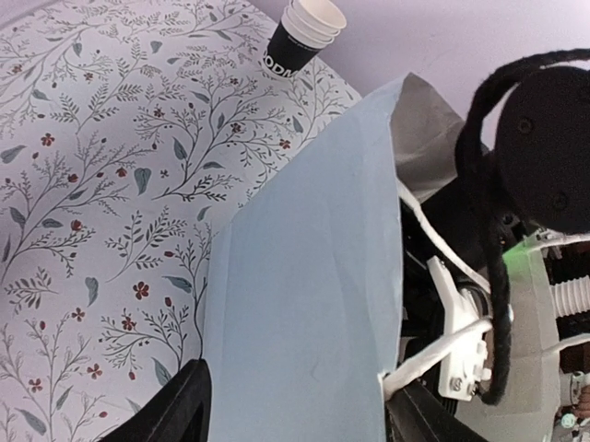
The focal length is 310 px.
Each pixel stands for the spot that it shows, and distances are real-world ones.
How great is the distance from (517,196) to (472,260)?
3.54 inches

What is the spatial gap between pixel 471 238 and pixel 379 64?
21.88 inches

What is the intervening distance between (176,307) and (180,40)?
1.278ft

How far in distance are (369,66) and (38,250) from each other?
0.66 metres

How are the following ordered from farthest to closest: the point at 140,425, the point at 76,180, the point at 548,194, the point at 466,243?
1. the point at 76,180
2. the point at 466,243
3. the point at 548,194
4. the point at 140,425

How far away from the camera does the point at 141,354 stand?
0.25 metres

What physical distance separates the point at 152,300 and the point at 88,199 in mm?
124

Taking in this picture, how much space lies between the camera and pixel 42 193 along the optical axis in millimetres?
251

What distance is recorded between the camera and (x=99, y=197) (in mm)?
285

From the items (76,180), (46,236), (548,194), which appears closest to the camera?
(548,194)

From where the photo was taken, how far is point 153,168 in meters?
0.33

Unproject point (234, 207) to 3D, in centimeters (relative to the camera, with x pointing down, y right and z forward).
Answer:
(-1.1, -6.8, 36.6)

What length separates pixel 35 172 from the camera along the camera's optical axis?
0.25 metres

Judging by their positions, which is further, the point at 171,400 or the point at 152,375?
the point at 152,375

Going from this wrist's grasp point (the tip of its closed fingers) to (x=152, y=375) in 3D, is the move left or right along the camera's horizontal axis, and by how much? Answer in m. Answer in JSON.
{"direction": "left", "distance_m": 0.132}

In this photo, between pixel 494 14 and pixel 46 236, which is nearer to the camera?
pixel 46 236

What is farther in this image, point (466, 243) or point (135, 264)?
point (135, 264)

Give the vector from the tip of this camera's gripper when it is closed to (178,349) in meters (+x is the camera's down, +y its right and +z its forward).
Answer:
(0.078, -0.111, 0.180)

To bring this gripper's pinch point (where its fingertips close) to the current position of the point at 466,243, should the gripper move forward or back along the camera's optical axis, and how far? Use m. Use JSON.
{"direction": "forward", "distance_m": 0.064}

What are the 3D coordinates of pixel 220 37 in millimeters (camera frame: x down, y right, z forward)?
(-303, -121, 463)

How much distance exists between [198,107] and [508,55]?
22.32 inches

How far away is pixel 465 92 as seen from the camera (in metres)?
0.55

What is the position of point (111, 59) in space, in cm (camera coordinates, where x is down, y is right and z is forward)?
(-21.4, -24.7, 34.3)

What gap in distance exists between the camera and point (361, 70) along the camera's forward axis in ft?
2.02

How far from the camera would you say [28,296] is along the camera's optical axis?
0.700 ft

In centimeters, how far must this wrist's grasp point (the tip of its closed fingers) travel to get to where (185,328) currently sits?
22.8

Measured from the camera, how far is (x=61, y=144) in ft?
0.91
